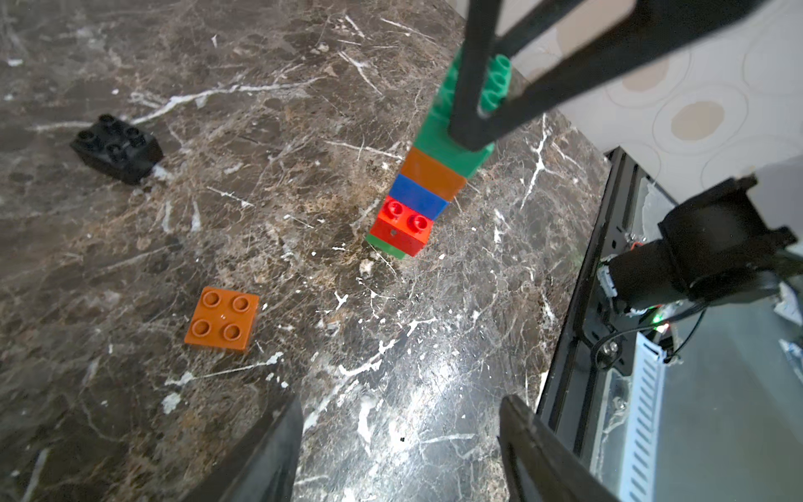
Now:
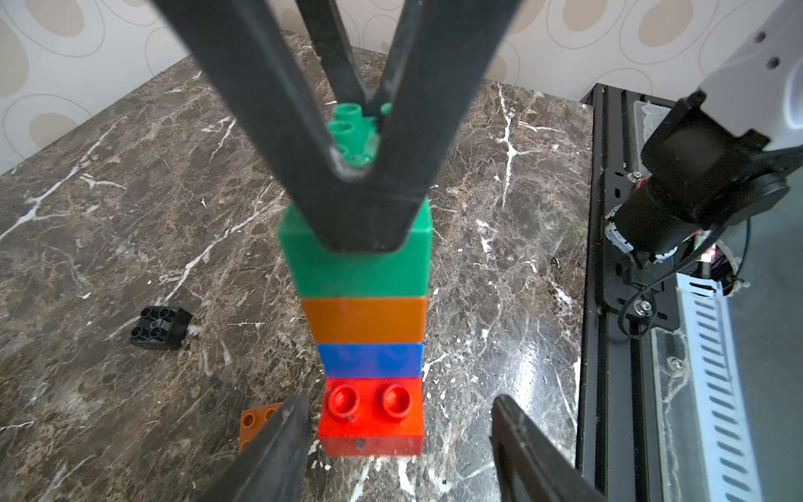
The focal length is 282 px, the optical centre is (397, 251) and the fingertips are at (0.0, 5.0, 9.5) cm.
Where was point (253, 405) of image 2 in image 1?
[215, 287]
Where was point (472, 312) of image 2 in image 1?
[469, 290]
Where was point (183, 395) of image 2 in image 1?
[125, 241]
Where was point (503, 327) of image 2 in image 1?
[493, 316]
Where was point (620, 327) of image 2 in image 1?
[591, 357]
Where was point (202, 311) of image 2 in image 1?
[179, 158]
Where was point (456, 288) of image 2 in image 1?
[461, 263]
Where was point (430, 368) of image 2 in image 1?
[417, 326]
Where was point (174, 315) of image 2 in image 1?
[143, 142]
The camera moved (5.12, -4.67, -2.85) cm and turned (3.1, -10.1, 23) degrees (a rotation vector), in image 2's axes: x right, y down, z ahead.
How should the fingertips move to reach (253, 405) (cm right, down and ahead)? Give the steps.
Match in image 1: (215, 287)
Lens distortion: small, but non-square pixels can throw off triangulation
Depth by eye ~ 23.4 cm
Right of the camera ~ -12.0 cm
Down from the camera ~ 12.0 cm
From the fingertips = (right, down, depth) - fingertips = (-12.0, 12.0, 23.4) - (0.0, 5.0, 9.5) = (-12.0, 7.0, 13.9) cm
Between the fingers? no
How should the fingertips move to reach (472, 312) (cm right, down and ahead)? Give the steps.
Match in image 1: (469, 290)
Lens distortion: small
Corrected for the turn = (469, 290) rotated by (-3.1, 10.1, -23) degrees = (538, 264)
Parallax in x = 538 - 472 = 66 px
Pixels from centre = 538 - 397 = 141 px
Depth = (focal length * move right - pixels from centre * move ahead) / parallax = (282 * 5.12 - 141 * (-2.85)) / 66 = (1443.84 - (-401.85)) / 66 = 1845.69 / 66 = 28.0 cm
Right of the camera ~ 7.4 cm
Down from the camera ~ 5.7 cm
From the fingertips = (right, down, depth) - fingertips = (7.4, 5.7, 28.0) - (0.0, 5.0, 9.5) = (7.4, 0.7, 18.5) cm
Between the fingers? no
